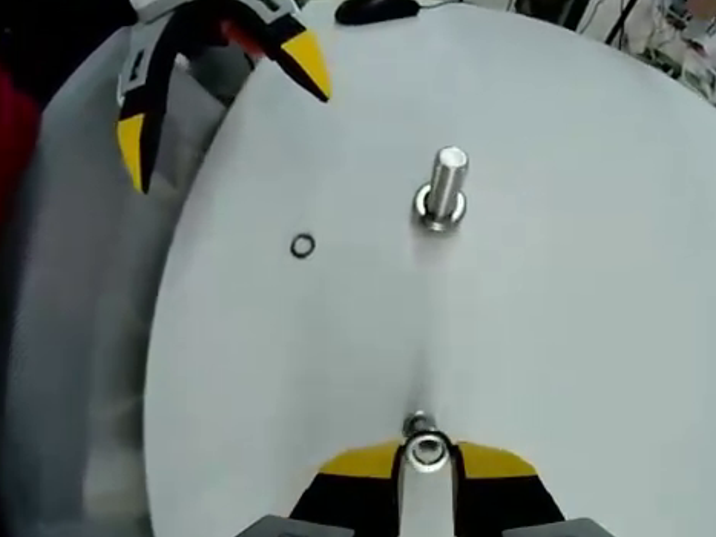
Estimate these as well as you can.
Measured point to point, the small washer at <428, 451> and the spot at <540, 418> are 10.5 cm apart.
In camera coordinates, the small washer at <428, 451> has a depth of 11.4 cm.
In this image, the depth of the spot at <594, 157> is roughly 23.3 cm.
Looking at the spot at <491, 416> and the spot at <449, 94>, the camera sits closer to the spot at <491, 416>.
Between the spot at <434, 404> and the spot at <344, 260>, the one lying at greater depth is the spot at <344, 260>.
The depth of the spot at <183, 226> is 24.7 cm.
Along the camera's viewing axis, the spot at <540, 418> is 16.8 cm out.
